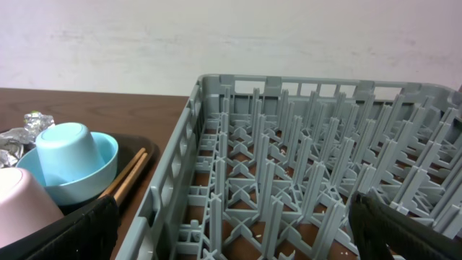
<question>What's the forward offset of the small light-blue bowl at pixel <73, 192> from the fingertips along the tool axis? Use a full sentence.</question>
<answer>The gripper's remaining advance to be level with the small light-blue bowl at pixel <73, 192> is 0.152 m.</answer>
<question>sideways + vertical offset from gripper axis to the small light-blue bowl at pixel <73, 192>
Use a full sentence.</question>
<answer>To line the gripper up with the small light-blue bowl at pixel <73, 192> in its own frame, it should move 0.190 m to the left and 0.116 m down.</answer>
